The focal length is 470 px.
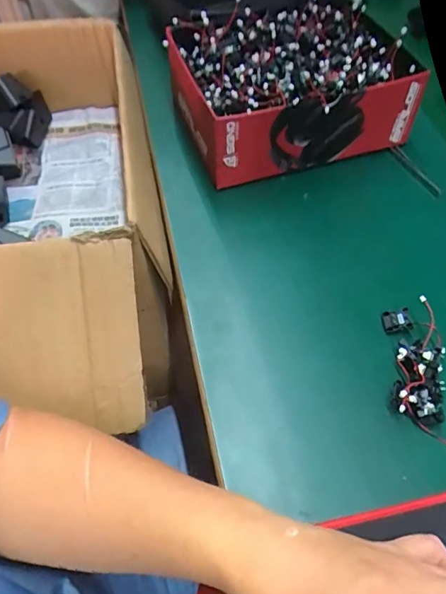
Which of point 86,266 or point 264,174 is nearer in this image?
point 86,266

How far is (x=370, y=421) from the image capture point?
378 millimetres

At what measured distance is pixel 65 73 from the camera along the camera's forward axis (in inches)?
27.71

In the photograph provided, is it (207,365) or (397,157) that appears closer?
(207,365)

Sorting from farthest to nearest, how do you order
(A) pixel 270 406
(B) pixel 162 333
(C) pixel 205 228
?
1. (B) pixel 162 333
2. (C) pixel 205 228
3. (A) pixel 270 406

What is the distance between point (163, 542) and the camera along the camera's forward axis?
0.972 feet

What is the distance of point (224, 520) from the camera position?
0.29 meters

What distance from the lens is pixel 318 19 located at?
0.54 metres

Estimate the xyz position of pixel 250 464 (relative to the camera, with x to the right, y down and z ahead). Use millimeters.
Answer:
(21, 129, 358)

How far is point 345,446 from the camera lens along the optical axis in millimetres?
369

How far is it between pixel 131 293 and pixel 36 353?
98 millimetres

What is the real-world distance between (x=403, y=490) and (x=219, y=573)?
0.15 metres

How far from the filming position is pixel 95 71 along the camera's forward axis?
27.98 inches

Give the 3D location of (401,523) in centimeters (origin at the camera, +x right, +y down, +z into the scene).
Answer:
(12.9, 16.4, 33.6)

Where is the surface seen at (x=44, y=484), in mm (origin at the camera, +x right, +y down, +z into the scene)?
(-122, 128, 320)

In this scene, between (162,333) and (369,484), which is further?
(162,333)

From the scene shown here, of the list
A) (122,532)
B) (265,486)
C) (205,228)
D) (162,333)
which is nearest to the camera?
(122,532)

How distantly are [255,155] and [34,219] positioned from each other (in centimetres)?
28.6

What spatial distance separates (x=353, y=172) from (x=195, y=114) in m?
0.19

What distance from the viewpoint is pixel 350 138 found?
50.3 cm

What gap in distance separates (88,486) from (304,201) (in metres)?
0.35

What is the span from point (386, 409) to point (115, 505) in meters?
0.22

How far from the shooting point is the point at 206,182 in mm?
514
